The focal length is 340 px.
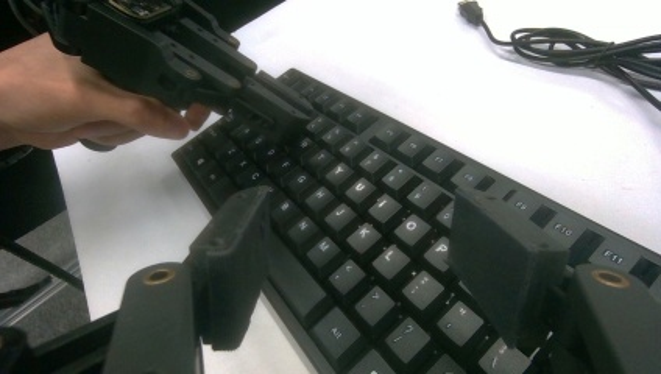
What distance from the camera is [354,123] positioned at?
22.2 centimetres

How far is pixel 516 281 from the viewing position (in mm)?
70

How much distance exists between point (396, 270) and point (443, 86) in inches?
6.55

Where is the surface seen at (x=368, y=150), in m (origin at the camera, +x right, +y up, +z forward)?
(0.023, 0.022, 0.206)

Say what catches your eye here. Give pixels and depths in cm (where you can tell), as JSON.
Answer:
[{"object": "keyboard", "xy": [359, 194], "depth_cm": 18.5}, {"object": "coiled cable", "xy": [579, 47]}]

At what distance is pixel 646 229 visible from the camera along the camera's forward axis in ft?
0.51

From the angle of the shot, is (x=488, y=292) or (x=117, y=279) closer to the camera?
(x=488, y=292)

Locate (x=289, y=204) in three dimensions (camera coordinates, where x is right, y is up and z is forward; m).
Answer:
(-0.023, -0.010, 0.196)

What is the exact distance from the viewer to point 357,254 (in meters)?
0.16

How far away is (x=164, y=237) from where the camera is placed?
23.4 cm

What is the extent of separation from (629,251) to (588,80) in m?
0.14

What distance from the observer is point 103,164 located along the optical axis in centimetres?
31.4

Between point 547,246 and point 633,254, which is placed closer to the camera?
point 547,246

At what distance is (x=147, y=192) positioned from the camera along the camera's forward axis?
0.27m

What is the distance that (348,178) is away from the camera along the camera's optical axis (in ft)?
0.64

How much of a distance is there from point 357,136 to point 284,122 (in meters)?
0.05

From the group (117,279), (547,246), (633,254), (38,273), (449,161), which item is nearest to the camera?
(547,246)

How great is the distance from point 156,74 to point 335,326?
0.15 m
